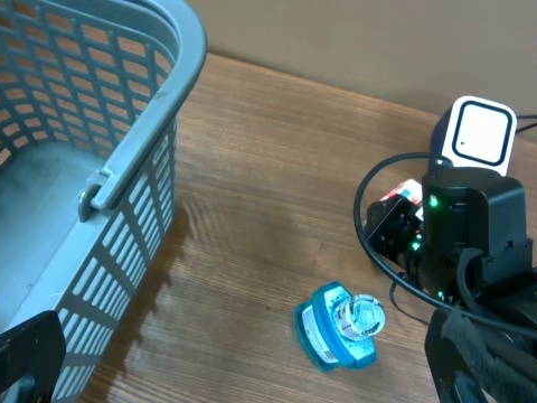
Prompt: What's the left-right and up-down distance between where the gripper is pointing and the container located at column 50, row 93? Answer in millimeters. No need to be exact. Just the number. Positive means right and down.
Response: (-218, -4)

Prompt: Left/right offset of the mouthwash bottle located at column 339, row 318 with respect to the end effector? Answer in millimeters. No need to be exact. Just the number. Use signs: + is right.
Response: 77

Prompt: 770 millimetres forward along the gripper axis — would that still leave it short of the container located at column 50, row 93? Answer yes or no.
Response: no

Prompt: Report the distance the mouthwash bottle located at column 339, row 318 lies ahead of the fingertips along the gripper's heading. Answer in millimeters. No need to be exact. Just the number.
Response: 155

